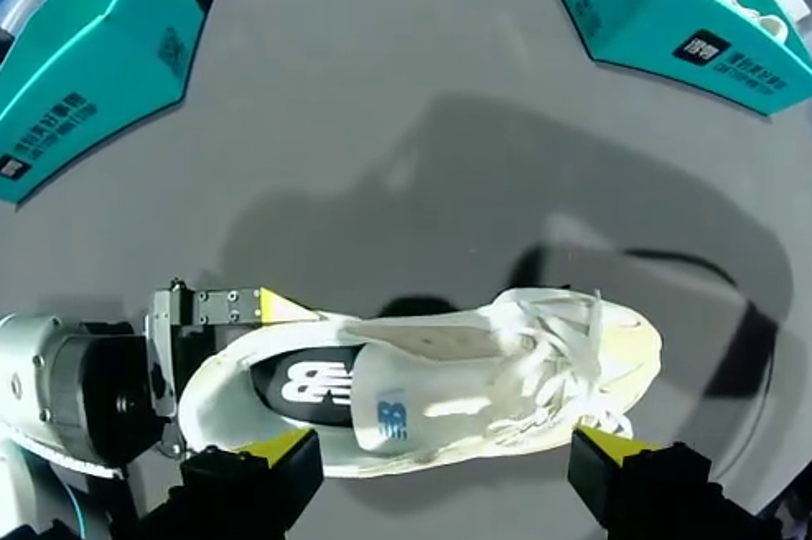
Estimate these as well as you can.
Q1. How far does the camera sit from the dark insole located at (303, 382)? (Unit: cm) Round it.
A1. 19 cm

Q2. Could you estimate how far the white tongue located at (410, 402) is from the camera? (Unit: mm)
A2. 153 mm

